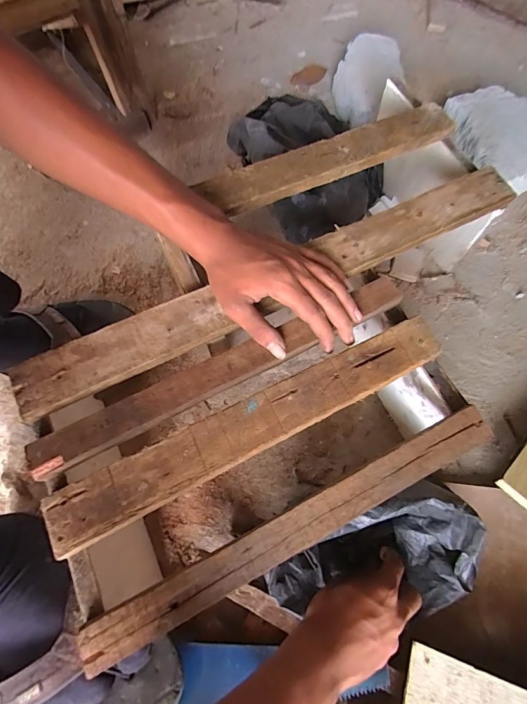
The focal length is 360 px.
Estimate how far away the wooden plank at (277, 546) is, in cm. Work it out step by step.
Endpoints: (81, 656), (483, 421)
Real span ≈ 37.4 cm
Apparent span = √((483 − 81)² + (656 − 421)²) = 466 px
Distance from the camera = focal length × real span ÷ apparent span = 360 × 37.4 ÷ 466 = 28.9 cm
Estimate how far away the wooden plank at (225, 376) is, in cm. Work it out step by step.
Endpoints: (28, 467), (396, 289)
Real span ≈ 38.1 cm
Apparent span = √((396 − 28)² + (467 − 289)²) = 409 px
Distance from the camera = focal length × real span ÷ apparent span = 360 × 38.1 ÷ 409 = 33.5 cm
